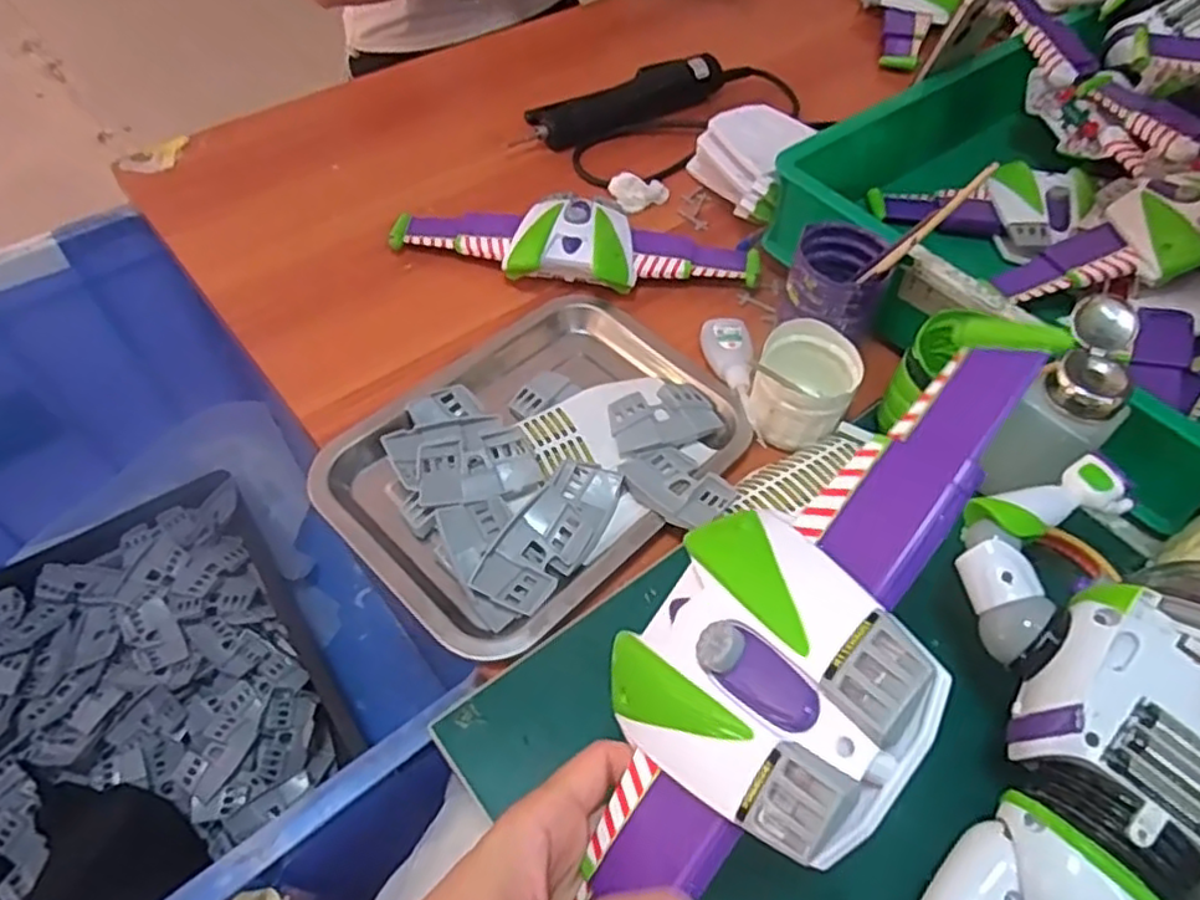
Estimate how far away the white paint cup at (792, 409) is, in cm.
50.7
